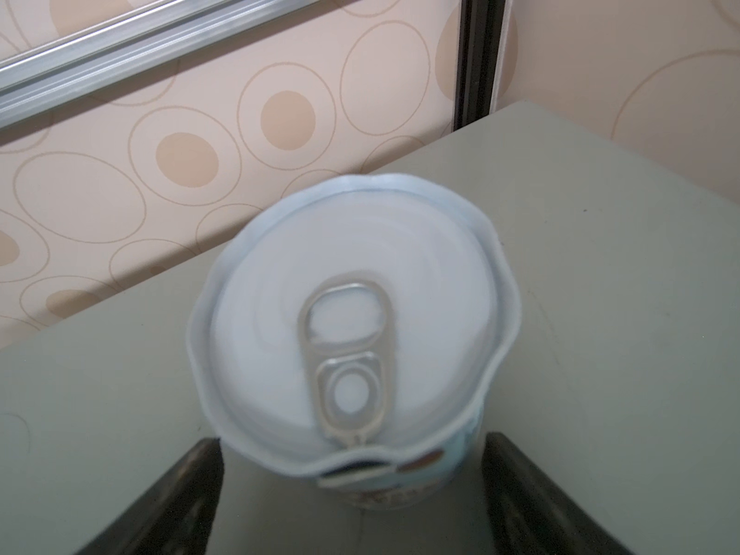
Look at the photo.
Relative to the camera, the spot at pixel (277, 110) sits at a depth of 311 mm.
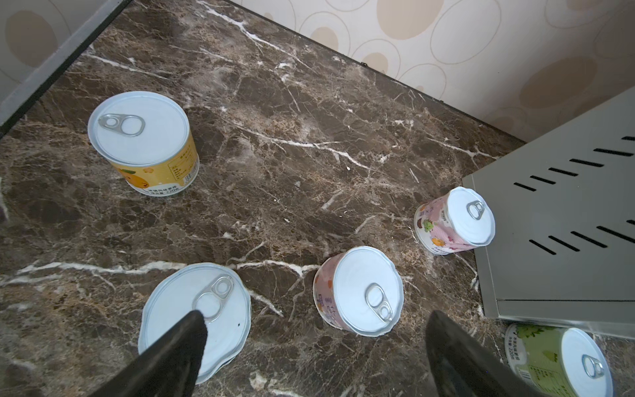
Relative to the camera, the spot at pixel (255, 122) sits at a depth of 309 mm.
